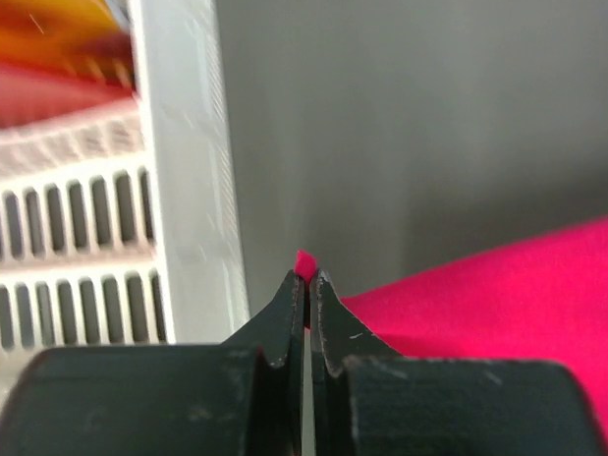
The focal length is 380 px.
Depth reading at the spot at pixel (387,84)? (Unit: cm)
24.9 centimetres
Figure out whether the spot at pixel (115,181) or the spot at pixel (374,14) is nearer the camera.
the spot at pixel (374,14)
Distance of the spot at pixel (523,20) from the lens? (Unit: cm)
22.6 centimetres
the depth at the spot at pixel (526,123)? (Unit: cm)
22.7 centimetres
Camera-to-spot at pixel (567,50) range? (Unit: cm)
22.0 centimetres
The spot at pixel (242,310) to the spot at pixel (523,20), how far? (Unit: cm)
25.5 centimetres
